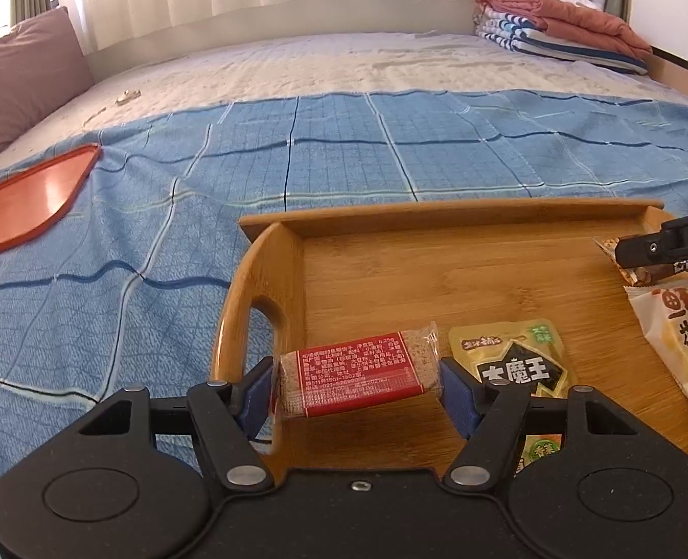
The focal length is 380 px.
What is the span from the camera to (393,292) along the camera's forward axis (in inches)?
8.59

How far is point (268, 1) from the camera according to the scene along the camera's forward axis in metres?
1.045

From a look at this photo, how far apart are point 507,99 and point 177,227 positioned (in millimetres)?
503

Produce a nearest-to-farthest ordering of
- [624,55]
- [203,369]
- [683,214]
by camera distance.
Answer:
[203,369], [683,214], [624,55]

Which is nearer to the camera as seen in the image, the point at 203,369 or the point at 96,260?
the point at 203,369

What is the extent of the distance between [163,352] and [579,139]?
0.503 metres

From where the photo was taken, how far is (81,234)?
0.960ft

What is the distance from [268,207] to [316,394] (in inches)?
7.79

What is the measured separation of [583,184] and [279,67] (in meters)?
0.696

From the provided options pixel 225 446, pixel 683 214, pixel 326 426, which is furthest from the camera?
pixel 683 214

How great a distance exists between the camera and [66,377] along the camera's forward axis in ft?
0.588

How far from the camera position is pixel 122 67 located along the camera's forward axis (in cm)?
110.5

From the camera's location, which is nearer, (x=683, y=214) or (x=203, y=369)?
(x=203, y=369)

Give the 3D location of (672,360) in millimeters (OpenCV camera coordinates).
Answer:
(176, 45, 146)

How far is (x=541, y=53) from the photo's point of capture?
888 mm

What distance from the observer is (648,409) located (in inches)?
5.69

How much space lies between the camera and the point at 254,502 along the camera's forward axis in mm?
55

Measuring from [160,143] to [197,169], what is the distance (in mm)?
129

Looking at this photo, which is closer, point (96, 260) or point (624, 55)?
point (96, 260)

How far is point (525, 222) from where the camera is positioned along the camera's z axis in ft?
0.852

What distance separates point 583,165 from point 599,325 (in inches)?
9.89

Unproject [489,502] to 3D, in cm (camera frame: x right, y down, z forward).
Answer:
(2.4, 3.7, 5.2)

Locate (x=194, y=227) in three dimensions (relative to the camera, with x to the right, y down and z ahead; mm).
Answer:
(-117, -40, 280)
